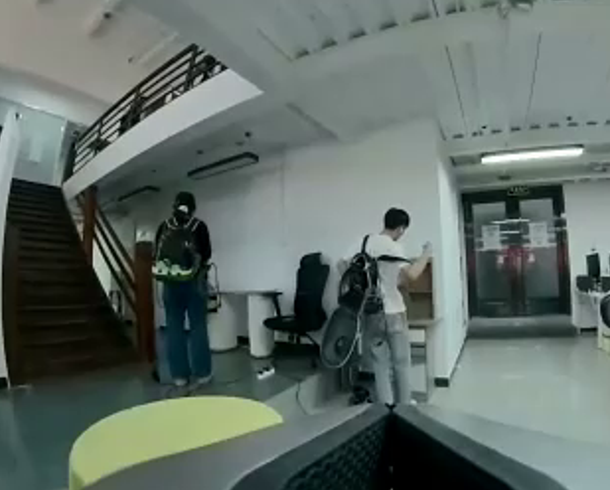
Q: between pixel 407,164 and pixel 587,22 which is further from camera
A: Pixel 407,164.
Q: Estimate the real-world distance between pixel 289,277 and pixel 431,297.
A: 1.79m.
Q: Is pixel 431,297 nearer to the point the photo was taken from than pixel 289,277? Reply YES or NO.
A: YES.
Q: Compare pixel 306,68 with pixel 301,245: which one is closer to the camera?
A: Pixel 306,68.
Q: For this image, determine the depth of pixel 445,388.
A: 2.54m.
